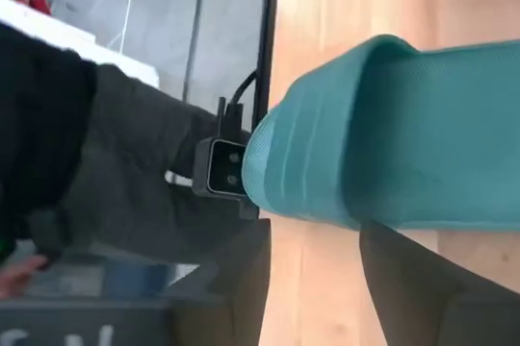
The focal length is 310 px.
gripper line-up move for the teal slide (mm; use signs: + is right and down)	[53, -16]
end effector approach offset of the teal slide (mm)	65
